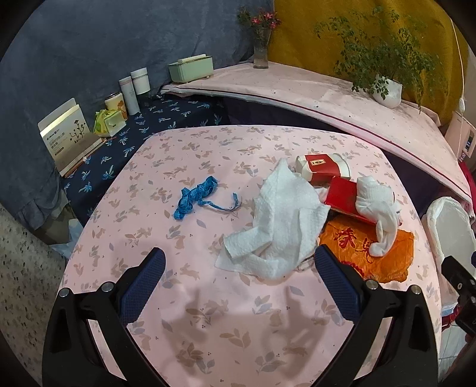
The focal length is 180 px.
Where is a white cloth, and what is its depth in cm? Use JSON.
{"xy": [290, 214], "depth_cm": 19.5}
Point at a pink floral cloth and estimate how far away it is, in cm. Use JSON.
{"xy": [208, 325], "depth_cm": 16.9}
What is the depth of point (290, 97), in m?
0.50
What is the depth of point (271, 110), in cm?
58.2
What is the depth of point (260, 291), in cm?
19.6
